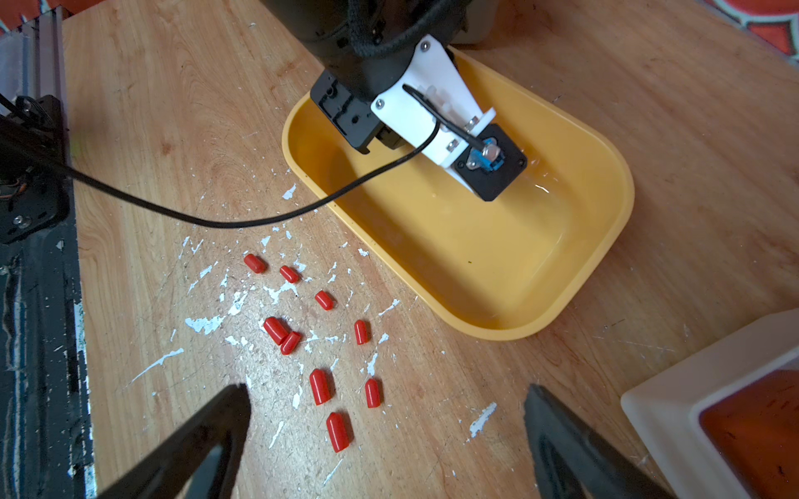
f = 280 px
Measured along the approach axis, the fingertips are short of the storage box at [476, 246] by 15.9 cm.
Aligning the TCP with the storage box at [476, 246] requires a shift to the right.
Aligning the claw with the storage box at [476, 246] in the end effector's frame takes 7.3 cm to the right and 2.4 cm down.
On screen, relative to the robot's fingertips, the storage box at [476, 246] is higher.
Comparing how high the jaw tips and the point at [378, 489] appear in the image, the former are higher.
